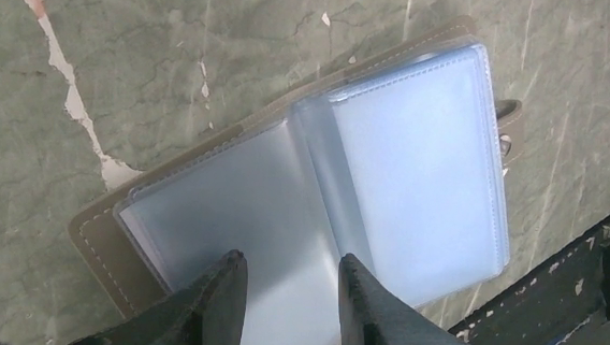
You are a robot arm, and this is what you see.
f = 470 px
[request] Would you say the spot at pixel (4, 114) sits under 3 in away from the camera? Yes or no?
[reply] no
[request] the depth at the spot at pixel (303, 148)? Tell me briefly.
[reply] 6.4 in, roughly.
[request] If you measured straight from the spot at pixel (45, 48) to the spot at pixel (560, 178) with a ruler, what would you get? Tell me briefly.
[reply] 10.1 in
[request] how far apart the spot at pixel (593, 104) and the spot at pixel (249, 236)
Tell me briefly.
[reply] Straight line: 8.7 in.
